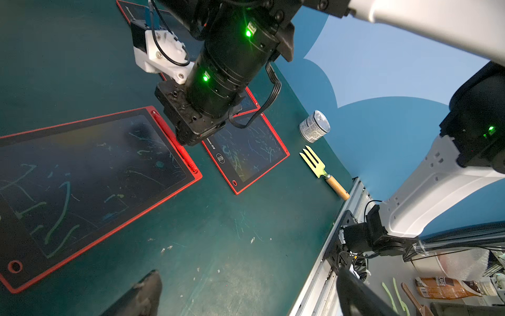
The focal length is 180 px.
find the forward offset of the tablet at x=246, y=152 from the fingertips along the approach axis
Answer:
Around 29.1 cm
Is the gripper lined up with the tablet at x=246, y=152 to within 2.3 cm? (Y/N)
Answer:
N
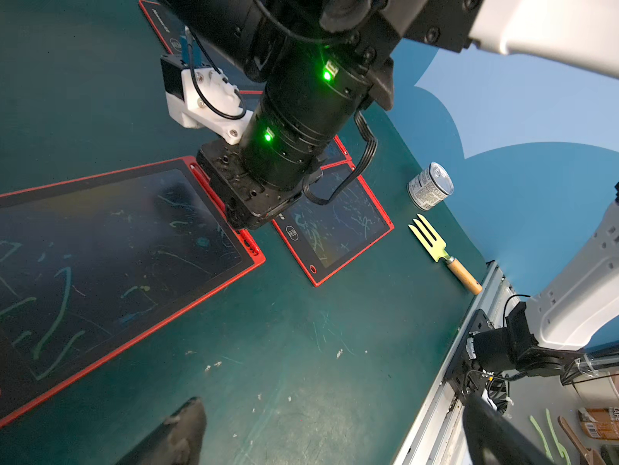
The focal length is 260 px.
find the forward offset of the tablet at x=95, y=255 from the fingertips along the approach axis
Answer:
Around 12.7 cm
